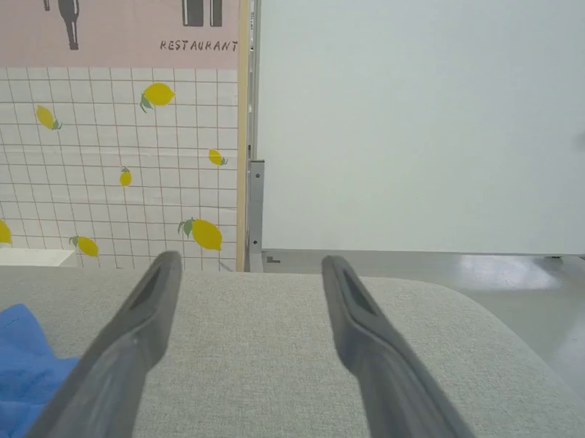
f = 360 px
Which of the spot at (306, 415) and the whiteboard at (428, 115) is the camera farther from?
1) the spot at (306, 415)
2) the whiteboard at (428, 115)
2)
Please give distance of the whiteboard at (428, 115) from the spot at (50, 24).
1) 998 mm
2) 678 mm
1)
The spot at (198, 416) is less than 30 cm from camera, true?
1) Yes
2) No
1)
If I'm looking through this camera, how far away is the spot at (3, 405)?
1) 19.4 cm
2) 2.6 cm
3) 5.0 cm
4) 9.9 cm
1)
